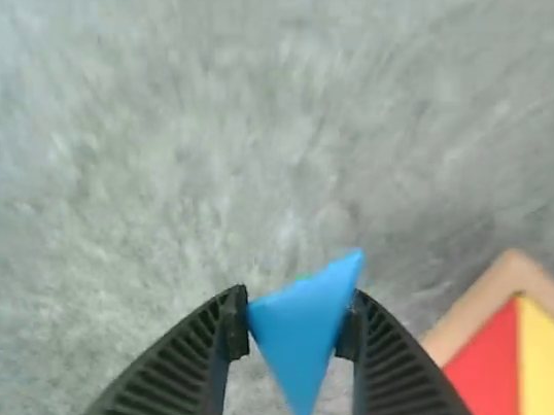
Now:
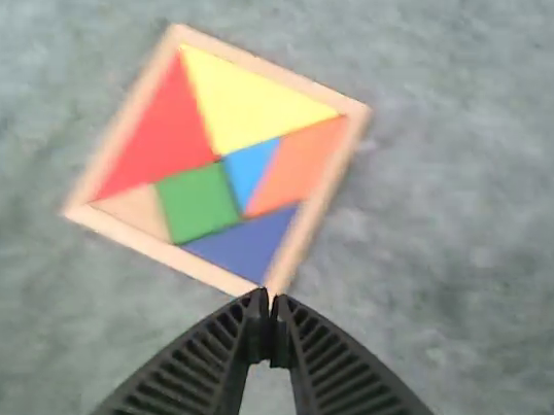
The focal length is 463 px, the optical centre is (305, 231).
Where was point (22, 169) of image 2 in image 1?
[249, 374]
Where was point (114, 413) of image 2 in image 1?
on the gripper
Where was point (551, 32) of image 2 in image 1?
out of view
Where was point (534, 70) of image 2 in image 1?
out of view
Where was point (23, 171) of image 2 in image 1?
[250, 377]
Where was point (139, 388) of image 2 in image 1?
on the gripper
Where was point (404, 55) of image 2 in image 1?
out of view
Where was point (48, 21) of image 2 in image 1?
[324, 157]
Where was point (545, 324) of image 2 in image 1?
out of view
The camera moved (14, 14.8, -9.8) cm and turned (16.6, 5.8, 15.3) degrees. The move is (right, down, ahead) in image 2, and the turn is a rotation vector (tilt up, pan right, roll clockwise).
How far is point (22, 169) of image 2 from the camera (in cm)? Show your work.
In image 1: (249, 374)
Lens distortion: small
Corrected for the turn = (249, 374) rotated by (-16.6, -5.8, -15.3) degrees = (255, 562)
Parallax in y = 562 - 169 = 393 px
Pixels from centre = 562 - 231 = 331 px
Depth = (focal length * move down - pixels from centre * move ahead) / parallax = (463 * 14.8 - 331 * (-9.8)) / 393 = (6852.4 - (-3243.8)) / 393 = 10096.2 / 393 = 25.7 cm
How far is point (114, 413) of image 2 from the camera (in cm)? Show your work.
In image 1: it moves with the camera, so can't triangulate
Depth by eye ≈ 8.4 cm
